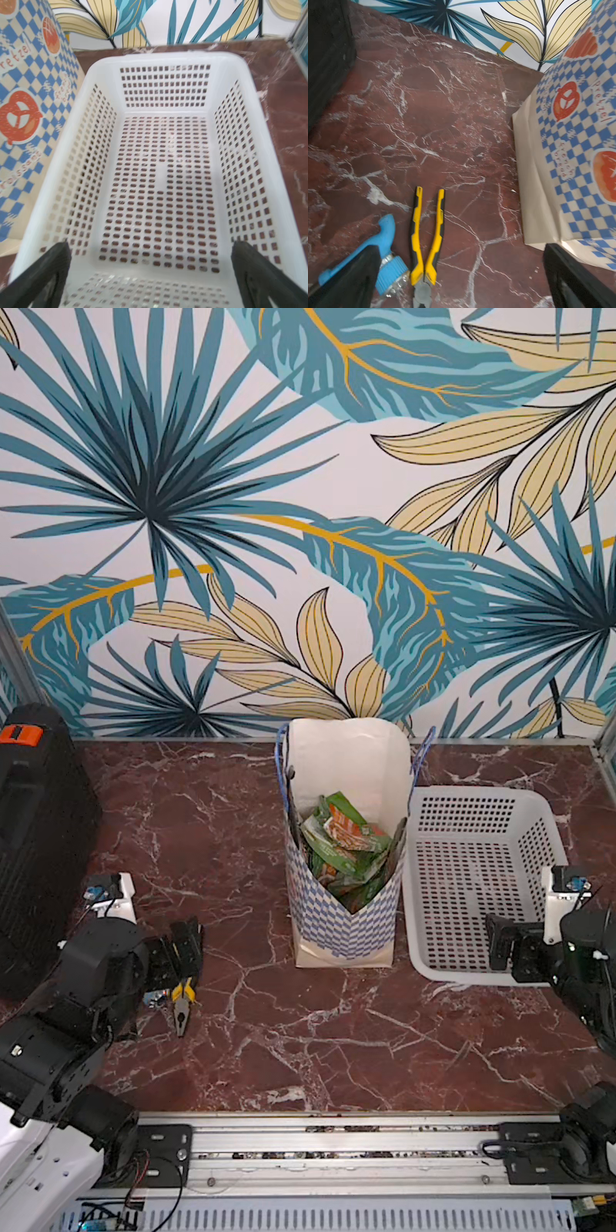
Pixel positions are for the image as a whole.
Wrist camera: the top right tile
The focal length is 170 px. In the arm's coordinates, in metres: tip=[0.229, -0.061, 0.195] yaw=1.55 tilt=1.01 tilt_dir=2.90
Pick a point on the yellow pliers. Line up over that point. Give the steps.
Yellow pliers: pixel (422, 279)
Going straight down, the gripper lands at: (419, 253)
Offset right in the picture ≈ 0.007 m
Offset up in the picture ≈ -0.029 m
Picture right, in the arm's axes = (cos(yaw), sin(yaw)) = (cos(1.55), sin(1.55)) = (0.021, 1.000)
Picture up, in the arm's axes = (-sin(yaw), cos(yaw)) = (-1.000, 0.021)
Move = offset right × picture right + offset up × picture up = 0.007 × (0.021, 1.000) + (-0.029) × (-1.000, 0.021) = (0.029, 0.006) m
New position = tip + move = (0.229, -0.061) + (0.029, 0.006) = (0.258, -0.055) m
Distance to move = √(0.029² + 0.006²) = 0.030 m
Lined up before moving (within 0.02 m)? 0.030 ≥ 0.02, so no
